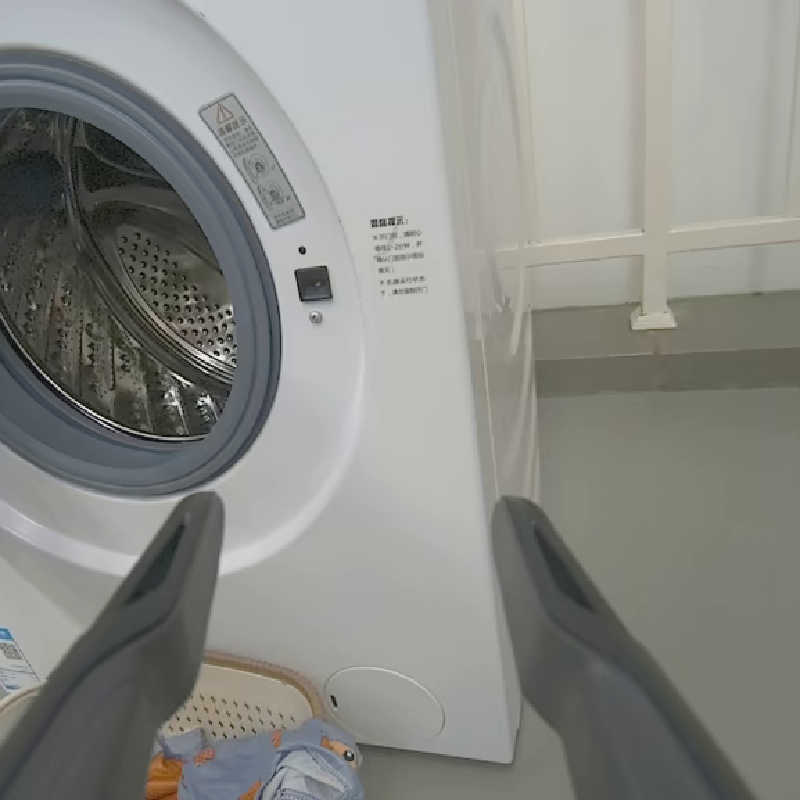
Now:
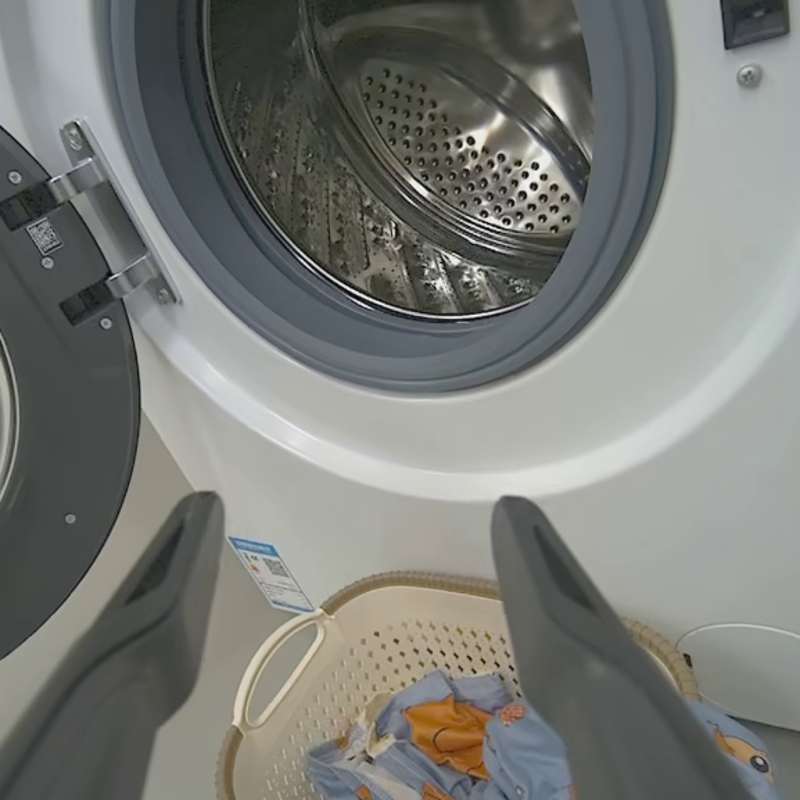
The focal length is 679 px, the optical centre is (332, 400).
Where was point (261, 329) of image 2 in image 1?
[6, 443]
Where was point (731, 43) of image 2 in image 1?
[304, 298]
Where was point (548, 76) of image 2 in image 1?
hidden
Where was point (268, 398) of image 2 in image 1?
[10, 500]
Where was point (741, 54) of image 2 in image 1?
[309, 305]
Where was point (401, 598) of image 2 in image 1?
hidden
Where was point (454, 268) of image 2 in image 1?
[189, 393]
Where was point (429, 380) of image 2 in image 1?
[141, 489]
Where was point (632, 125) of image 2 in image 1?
[257, 335]
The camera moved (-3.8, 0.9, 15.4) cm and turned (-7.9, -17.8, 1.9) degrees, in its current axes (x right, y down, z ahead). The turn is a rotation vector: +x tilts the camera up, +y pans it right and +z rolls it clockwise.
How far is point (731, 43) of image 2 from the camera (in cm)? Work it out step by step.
Match in image 1: (304, 298)
Lens distortion: too large to triangulate
Depth by eye ≈ 24.2 cm
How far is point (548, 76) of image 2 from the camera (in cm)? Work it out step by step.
Match in image 1: hidden, so can't triangulate
Depth by eye ≈ 57.7 cm
